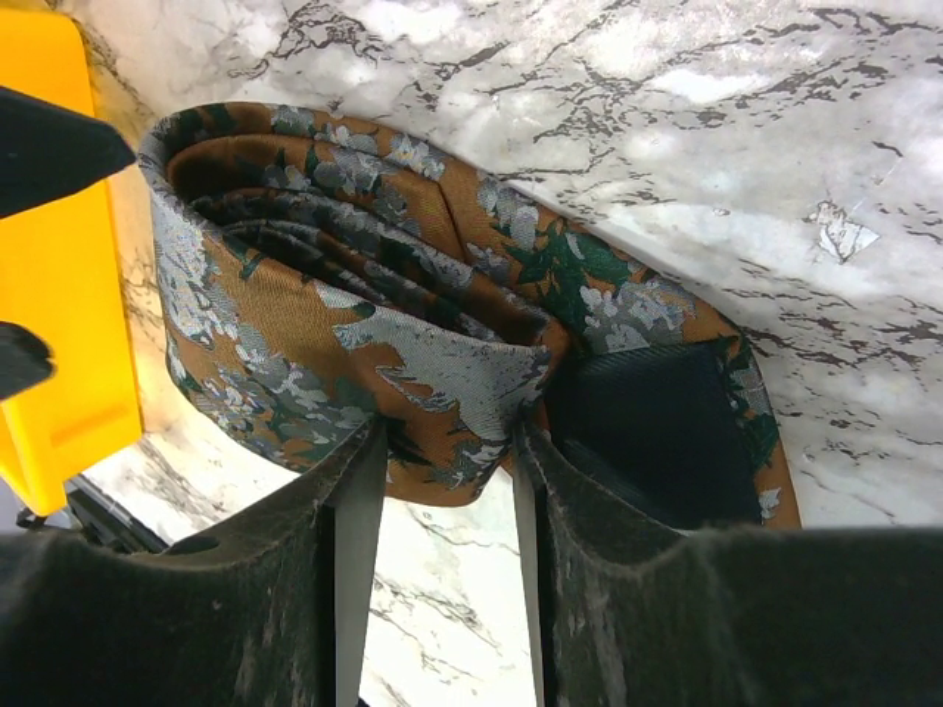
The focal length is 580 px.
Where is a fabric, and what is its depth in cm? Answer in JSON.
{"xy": [351, 276], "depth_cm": 14.2}
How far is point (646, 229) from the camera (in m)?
0.13
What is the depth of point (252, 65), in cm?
17.6
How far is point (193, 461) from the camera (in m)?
0.31
